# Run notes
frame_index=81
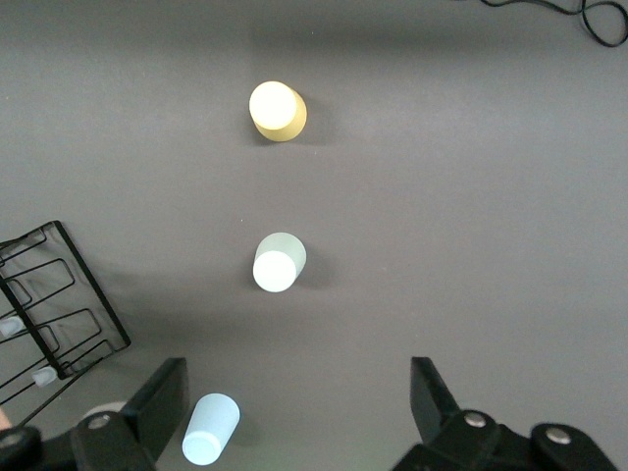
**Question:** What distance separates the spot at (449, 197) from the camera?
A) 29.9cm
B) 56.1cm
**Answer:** B

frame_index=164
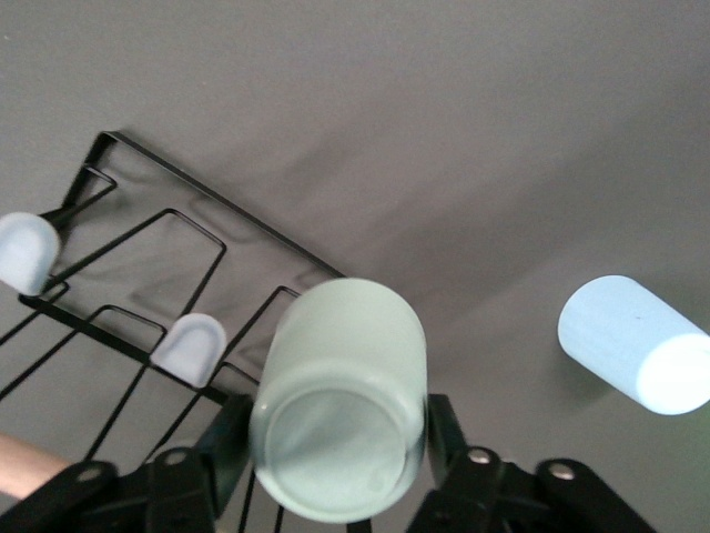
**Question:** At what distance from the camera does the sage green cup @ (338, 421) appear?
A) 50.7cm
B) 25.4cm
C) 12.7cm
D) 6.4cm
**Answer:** C

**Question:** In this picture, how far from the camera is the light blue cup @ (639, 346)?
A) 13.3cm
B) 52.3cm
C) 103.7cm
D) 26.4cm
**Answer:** D

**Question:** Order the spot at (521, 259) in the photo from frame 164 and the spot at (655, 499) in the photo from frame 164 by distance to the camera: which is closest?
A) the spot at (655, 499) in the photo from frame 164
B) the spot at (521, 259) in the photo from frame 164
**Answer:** B

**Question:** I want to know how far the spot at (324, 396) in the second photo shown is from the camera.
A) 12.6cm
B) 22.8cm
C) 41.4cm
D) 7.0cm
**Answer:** A

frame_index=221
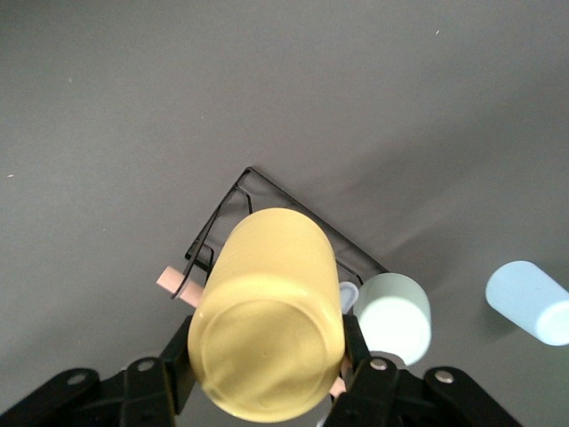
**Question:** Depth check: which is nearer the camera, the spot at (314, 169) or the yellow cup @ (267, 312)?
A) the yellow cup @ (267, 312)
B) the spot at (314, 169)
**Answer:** A

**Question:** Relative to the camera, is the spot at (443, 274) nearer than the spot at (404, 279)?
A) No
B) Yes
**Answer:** A

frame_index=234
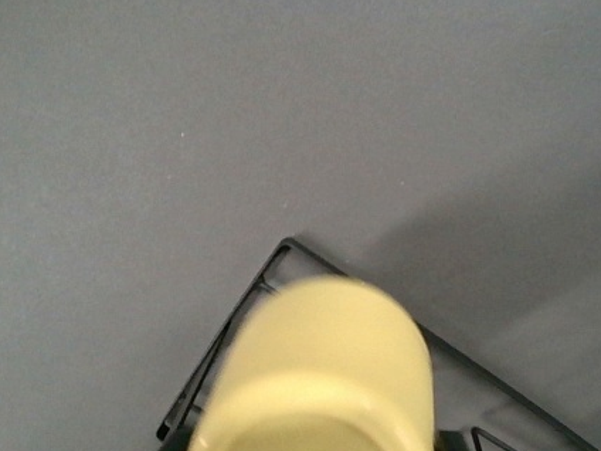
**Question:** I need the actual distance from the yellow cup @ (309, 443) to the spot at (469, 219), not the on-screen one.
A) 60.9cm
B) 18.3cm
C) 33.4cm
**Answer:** B

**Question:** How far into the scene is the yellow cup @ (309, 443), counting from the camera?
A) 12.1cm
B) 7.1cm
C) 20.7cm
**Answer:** A

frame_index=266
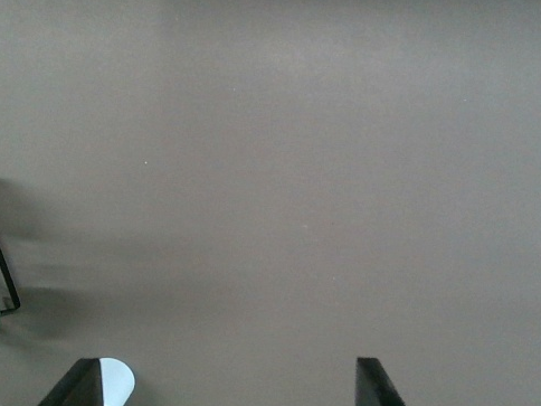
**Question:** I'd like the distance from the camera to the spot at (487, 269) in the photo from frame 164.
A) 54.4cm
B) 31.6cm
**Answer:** B

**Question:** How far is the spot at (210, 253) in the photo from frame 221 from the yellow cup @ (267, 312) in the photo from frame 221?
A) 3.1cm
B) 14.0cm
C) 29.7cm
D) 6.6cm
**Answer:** C

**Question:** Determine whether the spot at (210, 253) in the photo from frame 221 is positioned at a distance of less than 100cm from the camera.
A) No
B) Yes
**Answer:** B

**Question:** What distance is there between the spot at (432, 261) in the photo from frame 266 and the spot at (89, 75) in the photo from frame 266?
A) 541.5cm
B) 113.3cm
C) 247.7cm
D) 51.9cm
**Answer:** D

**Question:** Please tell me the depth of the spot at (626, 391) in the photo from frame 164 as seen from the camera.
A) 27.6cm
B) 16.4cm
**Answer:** A

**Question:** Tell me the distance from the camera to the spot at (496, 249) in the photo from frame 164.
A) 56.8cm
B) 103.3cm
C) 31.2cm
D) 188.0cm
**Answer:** C

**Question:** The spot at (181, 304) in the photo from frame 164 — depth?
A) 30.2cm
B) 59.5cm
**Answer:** A

